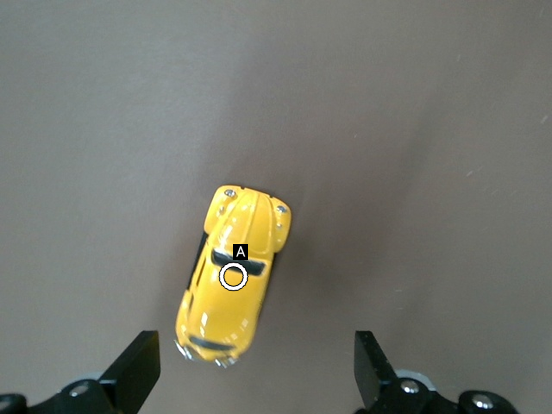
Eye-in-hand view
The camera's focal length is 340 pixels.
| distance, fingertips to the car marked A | 3.3 centimetres |
